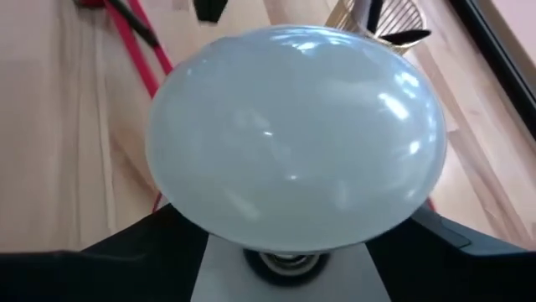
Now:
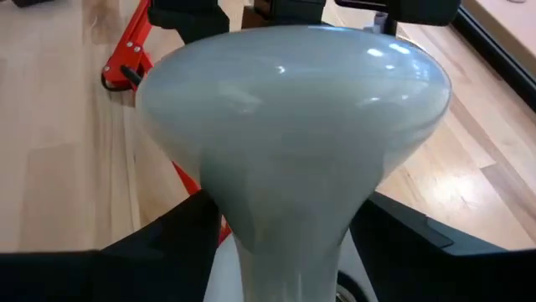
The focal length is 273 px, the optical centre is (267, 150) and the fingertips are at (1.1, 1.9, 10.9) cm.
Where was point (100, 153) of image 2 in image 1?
[67, 73]
